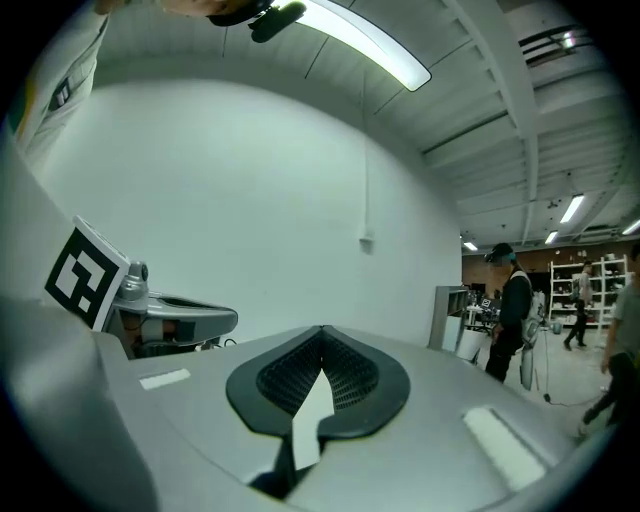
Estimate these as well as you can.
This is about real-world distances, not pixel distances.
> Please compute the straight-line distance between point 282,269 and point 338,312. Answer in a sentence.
The straight-line distance between point 282,269 and point 338,312 is 38.1 cm.
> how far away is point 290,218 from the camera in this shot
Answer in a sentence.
The camera's distance to point 290,218 comes out to 70.0 cm.
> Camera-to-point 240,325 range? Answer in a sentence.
From where the picture was taken, point 240,325 is about 56.4 cm away.
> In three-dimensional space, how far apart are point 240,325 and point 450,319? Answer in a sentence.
Point 450,319 lies at a distance from point 240,325 of about 169.9 cm.
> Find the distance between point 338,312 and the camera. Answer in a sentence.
The depth of point 338,312 is 77.9 cm.
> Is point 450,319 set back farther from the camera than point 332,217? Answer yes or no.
yes
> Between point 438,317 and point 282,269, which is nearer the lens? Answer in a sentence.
Depth-wise, of point 282,269 and point 438,317, the nearer is point 282,269.
